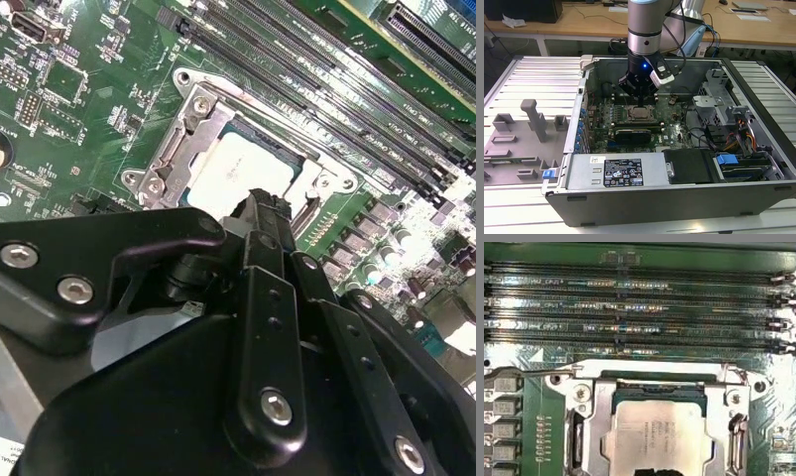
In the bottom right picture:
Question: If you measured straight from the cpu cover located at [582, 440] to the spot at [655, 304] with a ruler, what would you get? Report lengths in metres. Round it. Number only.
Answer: 0.07

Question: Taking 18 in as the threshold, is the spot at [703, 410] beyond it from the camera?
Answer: no

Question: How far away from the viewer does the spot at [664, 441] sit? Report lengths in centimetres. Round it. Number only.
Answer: 20

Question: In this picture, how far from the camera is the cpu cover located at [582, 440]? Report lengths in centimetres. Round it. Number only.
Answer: 20

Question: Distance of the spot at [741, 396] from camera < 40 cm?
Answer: yes

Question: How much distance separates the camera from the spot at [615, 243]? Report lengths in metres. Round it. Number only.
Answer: 0.20

